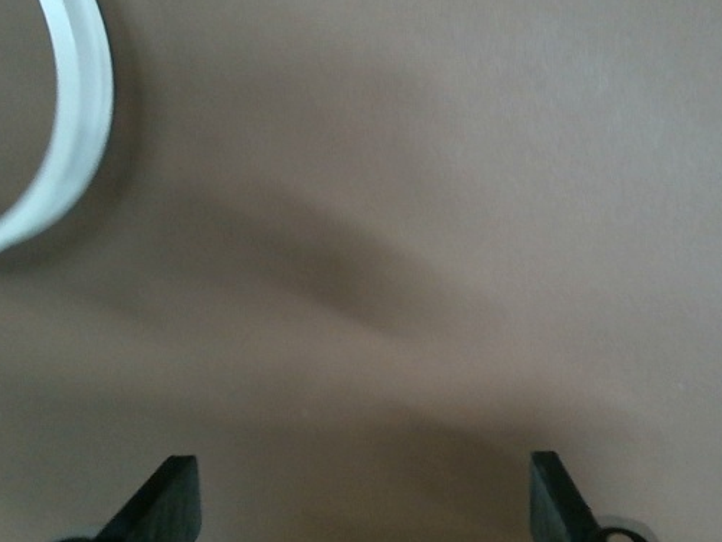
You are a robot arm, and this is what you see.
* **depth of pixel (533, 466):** 141 millimetres
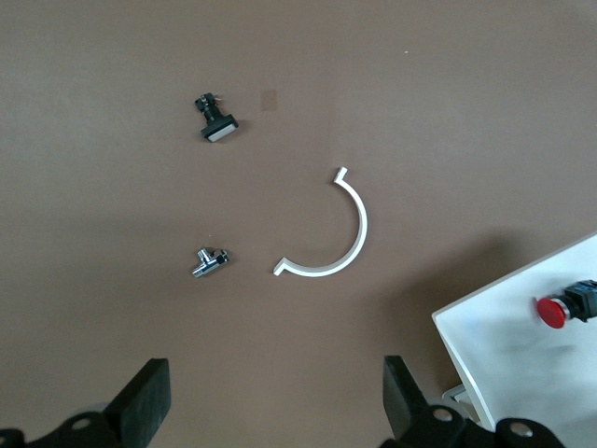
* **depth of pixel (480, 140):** 553 millimetres
